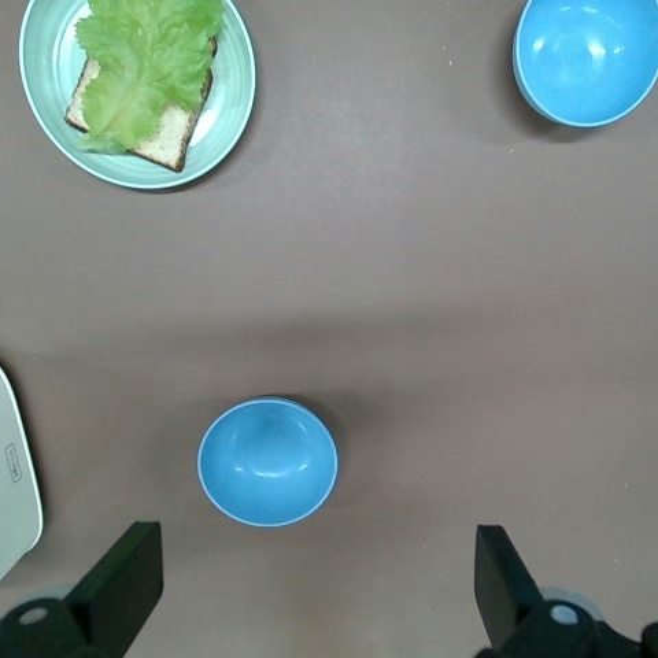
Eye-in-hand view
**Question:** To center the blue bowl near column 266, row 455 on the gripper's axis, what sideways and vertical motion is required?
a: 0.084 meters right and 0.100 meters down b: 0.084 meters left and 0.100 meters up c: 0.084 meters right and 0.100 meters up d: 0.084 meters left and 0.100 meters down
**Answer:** d

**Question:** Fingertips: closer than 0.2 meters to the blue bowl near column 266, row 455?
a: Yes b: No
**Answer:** b

